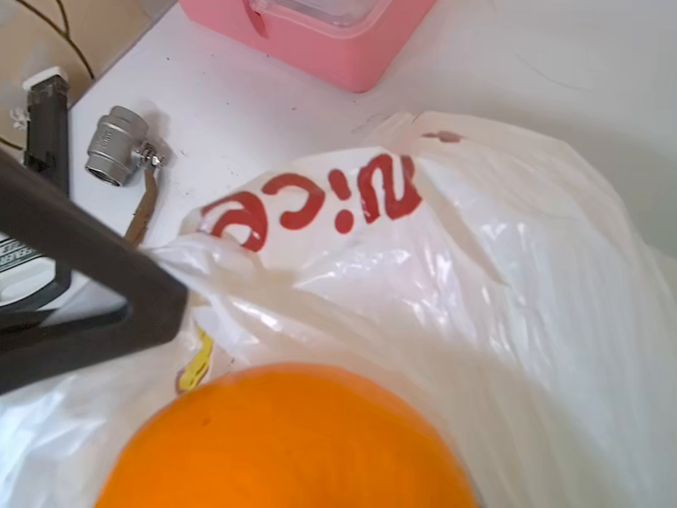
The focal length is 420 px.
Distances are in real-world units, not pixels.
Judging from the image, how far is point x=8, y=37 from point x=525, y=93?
53 cm
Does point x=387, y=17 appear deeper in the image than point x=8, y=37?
nope
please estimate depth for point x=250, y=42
42 cm
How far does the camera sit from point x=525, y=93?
37 cm
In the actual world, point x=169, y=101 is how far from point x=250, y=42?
10 cm
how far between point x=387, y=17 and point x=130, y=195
27 cm
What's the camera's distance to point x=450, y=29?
40 cm
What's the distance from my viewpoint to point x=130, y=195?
38 cm
